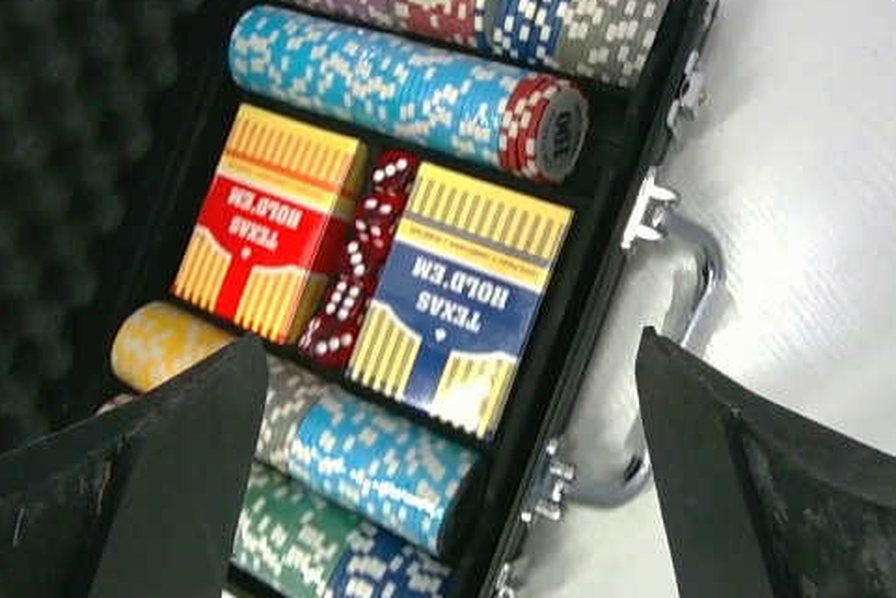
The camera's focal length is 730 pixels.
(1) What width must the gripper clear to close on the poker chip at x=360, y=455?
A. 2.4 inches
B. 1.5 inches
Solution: B
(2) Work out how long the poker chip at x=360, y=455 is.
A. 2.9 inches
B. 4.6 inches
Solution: A
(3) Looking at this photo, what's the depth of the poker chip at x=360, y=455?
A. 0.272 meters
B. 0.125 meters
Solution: A
